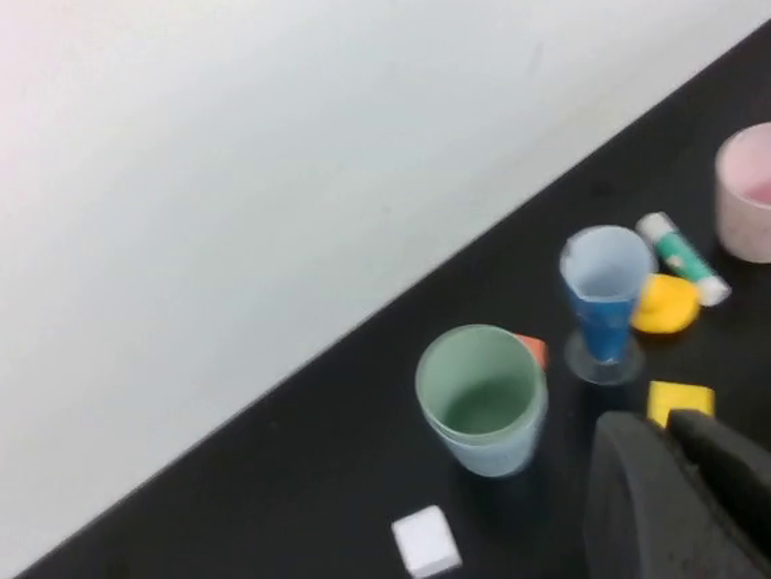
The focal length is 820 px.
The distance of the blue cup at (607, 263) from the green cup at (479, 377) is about 4.7 inches.
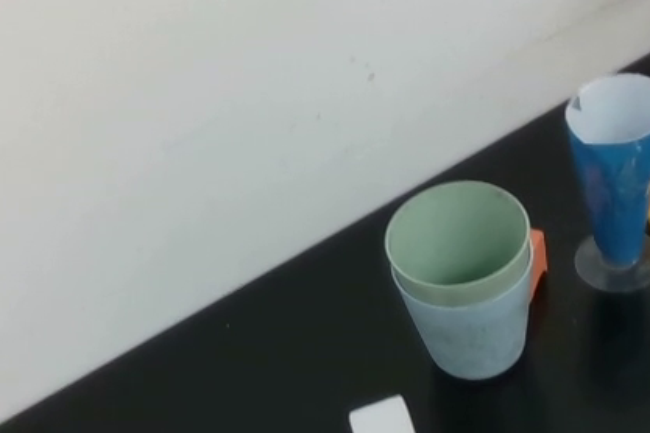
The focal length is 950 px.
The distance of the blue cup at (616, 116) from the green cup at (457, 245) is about 4.6 inches.
